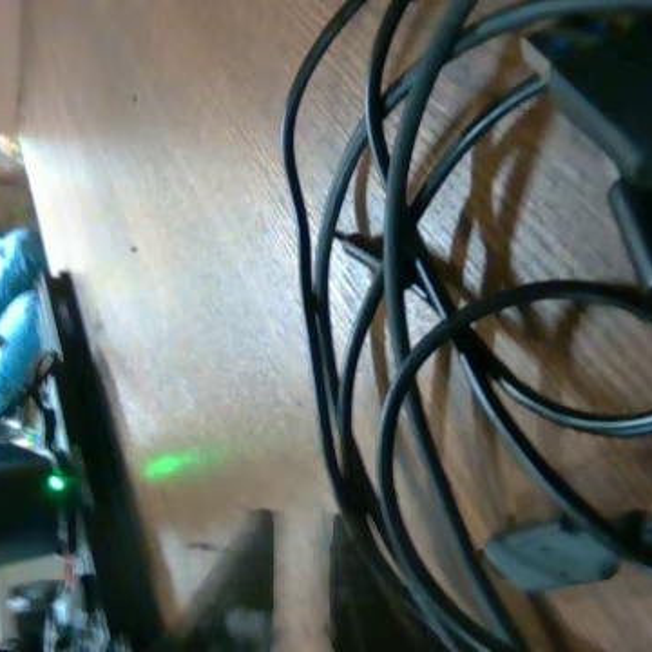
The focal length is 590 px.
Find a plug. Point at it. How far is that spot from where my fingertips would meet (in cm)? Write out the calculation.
Where the fingertips would meet: at (307, 540), depth: about 9.5 cm
Plug: at (549, 547), depth: about 10.5 cm
Forward = object depth - fingertip depth = 10.5 - 9.5 = 1.0 cm
Right of the fingertips: about 4.4 cm
Down from the fingertips: about 0.5 cm
Straight-line distance = sqrt(forward^2 + right^2 + down^2) = sqrt(1.0^2 + 4.4^2 + 0.5^2) = 4.5 cm
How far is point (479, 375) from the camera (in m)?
0.12
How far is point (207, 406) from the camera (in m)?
0.25
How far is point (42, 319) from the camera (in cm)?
47.5
